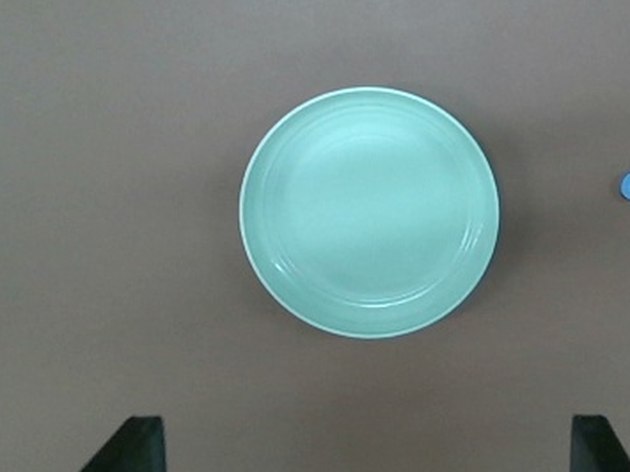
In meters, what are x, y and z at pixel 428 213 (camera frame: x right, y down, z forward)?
(0.090, -0.018, 0.538)

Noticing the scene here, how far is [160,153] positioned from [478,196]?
0.825ft

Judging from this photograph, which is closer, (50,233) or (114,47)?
(114,47)

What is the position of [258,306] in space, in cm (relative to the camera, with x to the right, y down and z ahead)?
(-4.5, 5.6, 58.5)

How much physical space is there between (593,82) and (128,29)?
0.359 meters

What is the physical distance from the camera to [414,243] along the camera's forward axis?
1.793 ft

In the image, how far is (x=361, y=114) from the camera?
0.521m

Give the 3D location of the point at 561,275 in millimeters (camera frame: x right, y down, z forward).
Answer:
(201, 33, 545)

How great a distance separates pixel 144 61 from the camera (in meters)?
0.541

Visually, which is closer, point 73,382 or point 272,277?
point 272,277

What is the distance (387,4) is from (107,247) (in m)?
0.298

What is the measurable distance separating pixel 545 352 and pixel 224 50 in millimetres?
356

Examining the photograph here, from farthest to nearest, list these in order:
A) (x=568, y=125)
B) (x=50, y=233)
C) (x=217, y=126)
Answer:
(x=50, y=233), (x=217, y=126), (x=568, y=125)

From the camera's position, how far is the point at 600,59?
19.43 inches

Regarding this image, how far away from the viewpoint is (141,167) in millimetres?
565

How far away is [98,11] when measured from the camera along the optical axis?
21.07 inches

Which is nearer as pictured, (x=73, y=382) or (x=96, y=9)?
(x=96, y=9)

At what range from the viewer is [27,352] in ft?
2.043

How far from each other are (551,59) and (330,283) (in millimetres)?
247

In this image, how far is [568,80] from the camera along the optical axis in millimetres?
502

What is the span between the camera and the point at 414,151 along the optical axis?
0.526 meters

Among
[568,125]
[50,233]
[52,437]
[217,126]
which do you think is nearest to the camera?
[568,125]

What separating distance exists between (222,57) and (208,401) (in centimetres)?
28.9
